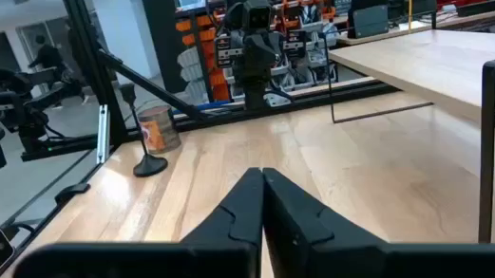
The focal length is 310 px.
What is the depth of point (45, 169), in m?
3.423
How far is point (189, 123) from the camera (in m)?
0.781
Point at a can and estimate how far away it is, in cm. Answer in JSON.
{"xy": [161, 135], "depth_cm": 66.5}
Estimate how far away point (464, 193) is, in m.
0.351
